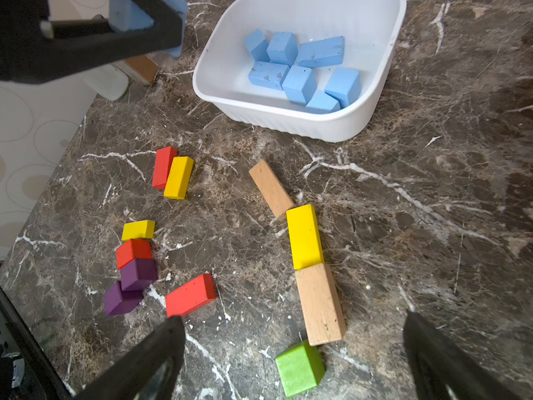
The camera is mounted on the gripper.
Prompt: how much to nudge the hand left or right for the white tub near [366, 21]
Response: Right: 8.6 cm.

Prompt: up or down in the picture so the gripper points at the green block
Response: Down.

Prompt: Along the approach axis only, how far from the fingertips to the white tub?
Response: About 26.8 cm.

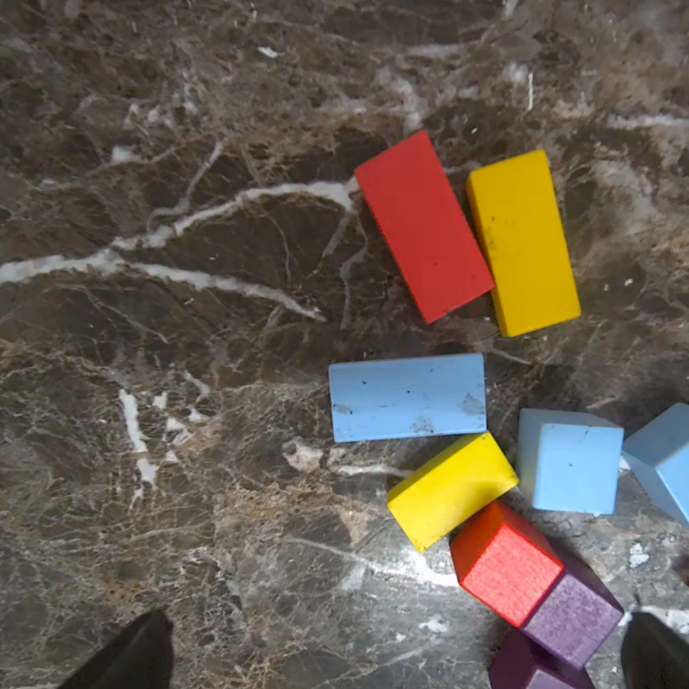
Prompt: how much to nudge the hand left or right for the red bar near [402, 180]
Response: Right: 0.2 cm.

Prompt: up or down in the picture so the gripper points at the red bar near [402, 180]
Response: Up.

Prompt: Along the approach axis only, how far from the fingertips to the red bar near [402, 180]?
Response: About 11.6 cm.

